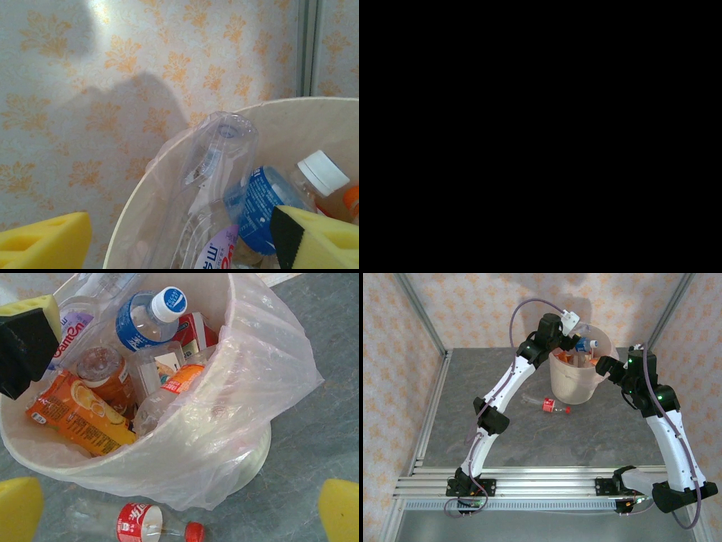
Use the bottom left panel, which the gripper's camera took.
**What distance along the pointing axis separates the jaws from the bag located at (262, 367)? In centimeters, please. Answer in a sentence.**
Only counting the approach direction, the bag located at (262, 367) is forward of the fingertip plane by 12.4 cm.

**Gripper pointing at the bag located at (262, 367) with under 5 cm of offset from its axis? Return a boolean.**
False

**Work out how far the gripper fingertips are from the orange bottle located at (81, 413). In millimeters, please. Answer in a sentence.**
The gap from the gripper tips to the orange bottle located at (81, 413) is around 228 mm.

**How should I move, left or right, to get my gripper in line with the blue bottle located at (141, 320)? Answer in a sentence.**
In the photo, the blue bottle located at (141, 320) is found to the left of the gripper.

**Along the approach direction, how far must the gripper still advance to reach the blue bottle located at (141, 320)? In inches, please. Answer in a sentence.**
The remaining forward travel before the fingers are even with the blue bottle located at (141, 320) is 9.0 in.

